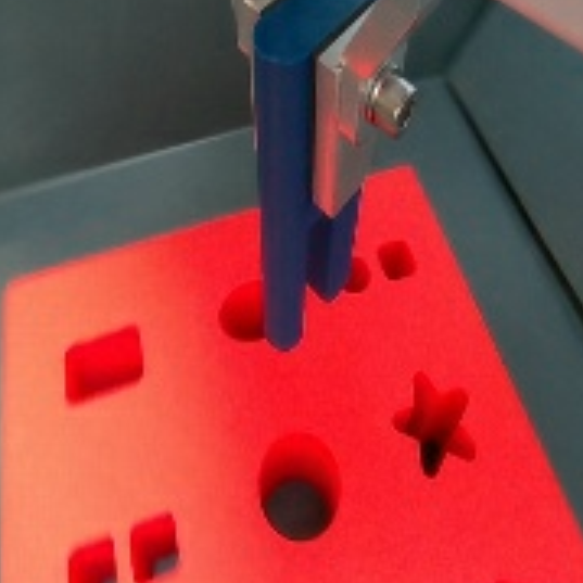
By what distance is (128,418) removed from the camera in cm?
23.0

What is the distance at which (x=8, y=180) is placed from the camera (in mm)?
341

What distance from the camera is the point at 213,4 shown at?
329 millimetres

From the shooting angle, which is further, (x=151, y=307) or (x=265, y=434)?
(x=151, y=307)

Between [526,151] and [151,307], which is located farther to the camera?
[526,151]

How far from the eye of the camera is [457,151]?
37.9 cm

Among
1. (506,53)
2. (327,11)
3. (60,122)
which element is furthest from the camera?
(506,53)

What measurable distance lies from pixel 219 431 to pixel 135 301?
69 mm

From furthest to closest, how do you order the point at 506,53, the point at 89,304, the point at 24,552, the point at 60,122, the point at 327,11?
the point at 506,53, the point at 60,122, the point at 89,304, the point at 24,552, the point at 327,11

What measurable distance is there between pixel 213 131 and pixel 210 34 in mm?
55

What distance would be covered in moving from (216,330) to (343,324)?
6.3 centimetres

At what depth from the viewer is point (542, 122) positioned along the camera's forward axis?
34.7 cm

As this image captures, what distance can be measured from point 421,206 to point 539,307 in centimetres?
9.9

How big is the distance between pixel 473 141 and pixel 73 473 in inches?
12.61

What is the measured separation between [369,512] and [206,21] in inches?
9.94

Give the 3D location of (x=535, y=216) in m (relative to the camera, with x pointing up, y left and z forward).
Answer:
(0.038, -0.164, 0.341)

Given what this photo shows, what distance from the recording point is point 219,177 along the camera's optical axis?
35.8 cm

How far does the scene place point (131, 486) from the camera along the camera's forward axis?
21.7cm

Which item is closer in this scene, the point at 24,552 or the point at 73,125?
the point at 24,552

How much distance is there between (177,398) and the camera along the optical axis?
0.768 ft

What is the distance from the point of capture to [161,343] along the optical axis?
24.6 centimetres

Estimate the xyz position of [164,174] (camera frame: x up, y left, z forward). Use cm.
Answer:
(6.3, 9.0, 35.8)

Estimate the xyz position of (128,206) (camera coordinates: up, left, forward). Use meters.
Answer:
(0.044, 0.111, 0.344)
